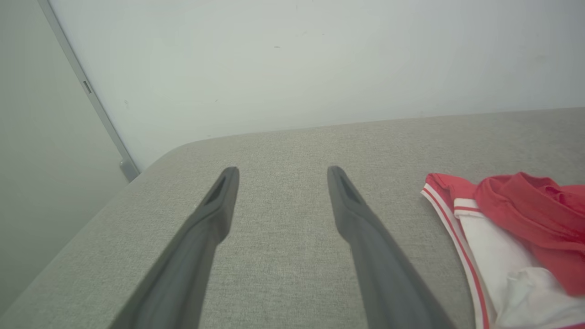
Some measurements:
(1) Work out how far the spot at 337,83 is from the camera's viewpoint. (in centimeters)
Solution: approximately 60.6 cm
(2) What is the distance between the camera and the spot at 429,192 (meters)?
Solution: approximately 0.237 m
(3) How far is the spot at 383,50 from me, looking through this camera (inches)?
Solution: approximately 21.8 in
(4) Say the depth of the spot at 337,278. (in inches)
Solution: approximately 7.8 in
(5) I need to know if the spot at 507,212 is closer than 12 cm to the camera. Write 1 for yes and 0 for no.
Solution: 0
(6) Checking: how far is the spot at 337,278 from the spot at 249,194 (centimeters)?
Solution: approximately 16.0 cm
